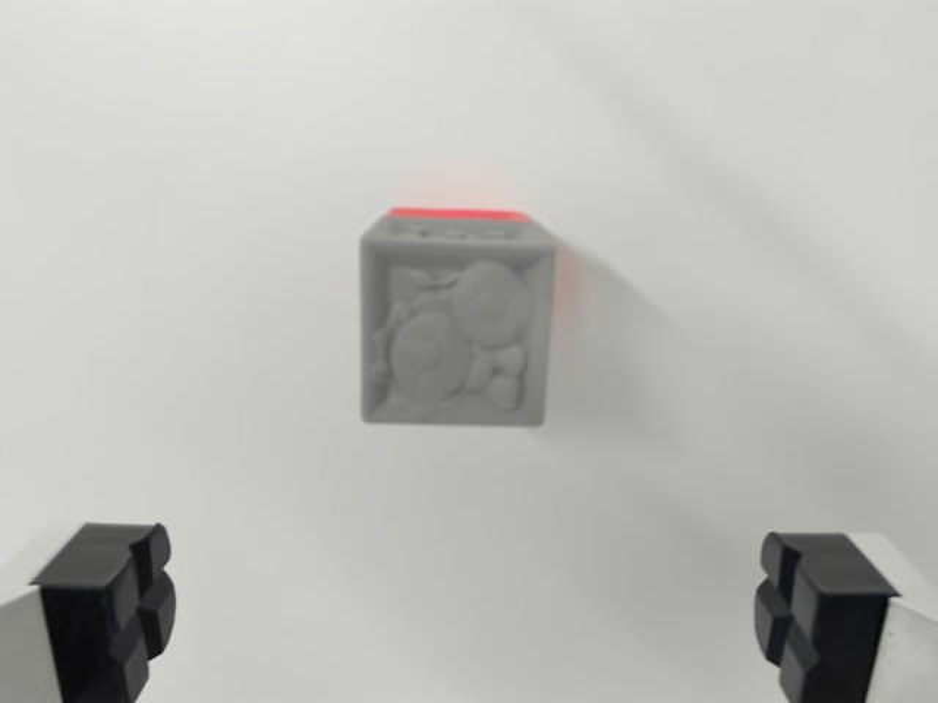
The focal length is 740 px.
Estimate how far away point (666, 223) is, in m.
0.302
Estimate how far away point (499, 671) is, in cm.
35.9
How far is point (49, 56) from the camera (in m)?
0.281
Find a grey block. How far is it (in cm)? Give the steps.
Pixel: (458, 281)
Edge pixels: (362, 315), (550, 319)
Apparent size = sqrt((550 - 362)^2 + (319 - 315)^2) = 188 px
Real size ≈ 5.2 cm
Distance = focal length * real size / apparent size = 740 * 5.2 / 188 = 20.5 cm
